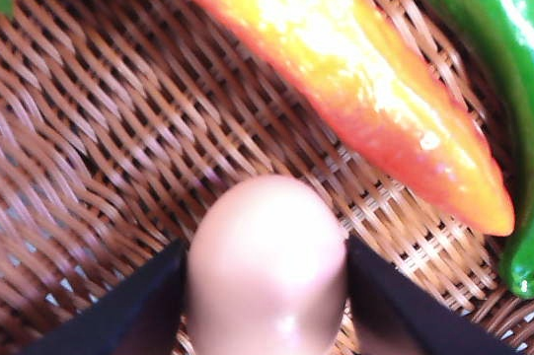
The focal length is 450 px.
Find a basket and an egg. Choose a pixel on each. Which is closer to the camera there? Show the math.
Basket: pixel (106, 111), depth ≈ 13.8 cm
Egg: pixel (266, 272), depth ≈ 9.9 cm
Comparison: 9.9 < 13.8
Answer: egg
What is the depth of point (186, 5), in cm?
13.3
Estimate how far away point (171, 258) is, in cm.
11.0
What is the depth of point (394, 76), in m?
0.113
